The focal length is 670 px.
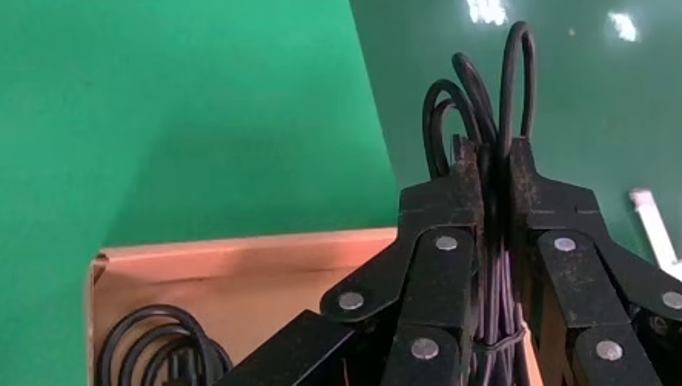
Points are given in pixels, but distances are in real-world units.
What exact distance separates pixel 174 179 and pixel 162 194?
13 mm

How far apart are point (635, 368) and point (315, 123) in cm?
41.2

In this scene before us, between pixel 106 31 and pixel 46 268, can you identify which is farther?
pixel 106 31

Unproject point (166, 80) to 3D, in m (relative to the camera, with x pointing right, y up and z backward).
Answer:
(-0.108, 0.072, -0.443)

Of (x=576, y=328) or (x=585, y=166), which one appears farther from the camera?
(x=585, y=166)

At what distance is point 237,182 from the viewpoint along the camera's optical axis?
44.0 cm

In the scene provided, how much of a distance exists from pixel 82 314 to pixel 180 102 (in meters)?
0.142

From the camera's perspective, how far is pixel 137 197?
0.407 meters

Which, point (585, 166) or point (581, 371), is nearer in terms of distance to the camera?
point (581, 371)

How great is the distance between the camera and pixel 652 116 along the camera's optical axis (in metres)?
1.774

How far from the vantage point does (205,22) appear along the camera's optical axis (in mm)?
473

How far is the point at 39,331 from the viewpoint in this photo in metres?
0.359

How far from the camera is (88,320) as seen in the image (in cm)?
35.5

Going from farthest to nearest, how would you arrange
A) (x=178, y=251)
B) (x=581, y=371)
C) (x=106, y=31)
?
(x=106, y=31)
(x=178, y=251)
(x=581, y=371)

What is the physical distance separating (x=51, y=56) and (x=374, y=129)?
0.709 ft

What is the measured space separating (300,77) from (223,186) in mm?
109

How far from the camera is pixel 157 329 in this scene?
0.368m

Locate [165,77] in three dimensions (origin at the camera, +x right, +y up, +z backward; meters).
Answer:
(-0.110, 0.074, -0.444)

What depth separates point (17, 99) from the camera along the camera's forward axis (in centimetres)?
39.6

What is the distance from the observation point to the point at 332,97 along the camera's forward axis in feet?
1.640

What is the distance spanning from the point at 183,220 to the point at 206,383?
0.101 m

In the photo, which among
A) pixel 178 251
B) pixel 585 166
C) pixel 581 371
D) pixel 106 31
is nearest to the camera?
pixel 581 371

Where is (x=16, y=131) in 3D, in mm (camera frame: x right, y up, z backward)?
(-173, 34, -390)
